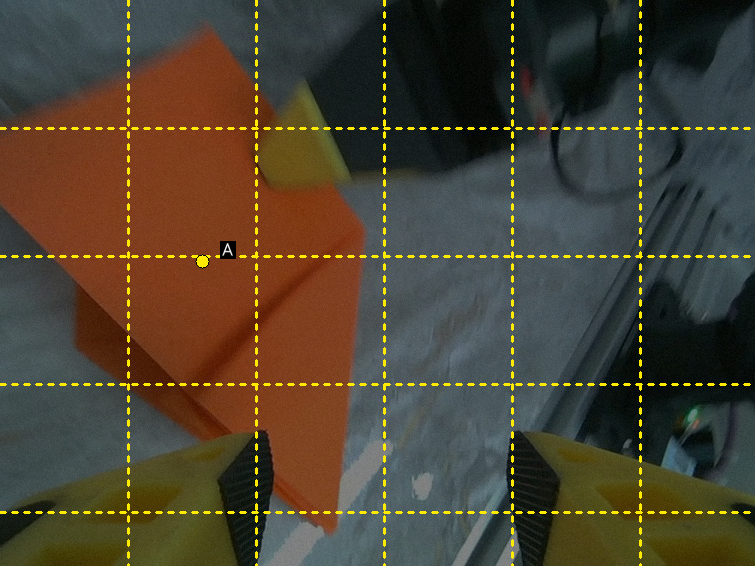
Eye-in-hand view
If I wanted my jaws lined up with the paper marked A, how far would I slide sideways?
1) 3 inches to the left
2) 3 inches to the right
1)

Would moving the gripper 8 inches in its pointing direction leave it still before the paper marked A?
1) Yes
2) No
2)

